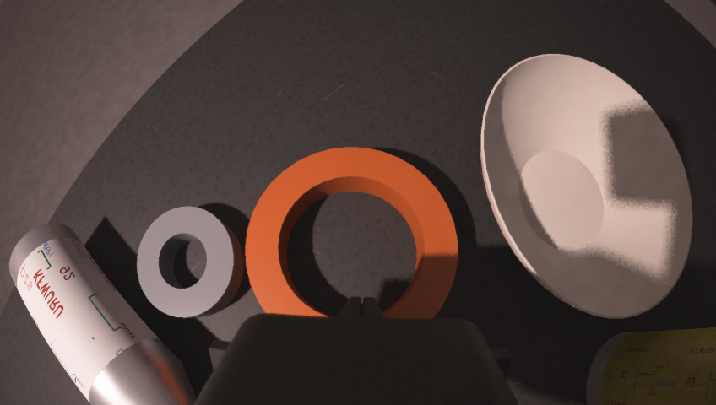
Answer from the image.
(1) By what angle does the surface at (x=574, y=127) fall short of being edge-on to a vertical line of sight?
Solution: Approximately 49 deg
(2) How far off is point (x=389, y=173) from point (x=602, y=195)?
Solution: Approximately 0.160 m
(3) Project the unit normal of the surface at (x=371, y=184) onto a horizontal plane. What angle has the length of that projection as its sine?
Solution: Approximately 90 deg
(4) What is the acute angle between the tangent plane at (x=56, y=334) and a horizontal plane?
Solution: Approximately 9 deg
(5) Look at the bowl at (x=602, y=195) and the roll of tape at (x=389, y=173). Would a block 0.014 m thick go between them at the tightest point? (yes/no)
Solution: Yes
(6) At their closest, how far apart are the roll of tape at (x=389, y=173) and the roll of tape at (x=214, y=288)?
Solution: Approximately 0.008 m
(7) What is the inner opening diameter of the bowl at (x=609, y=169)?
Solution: Approximately 0.160 m
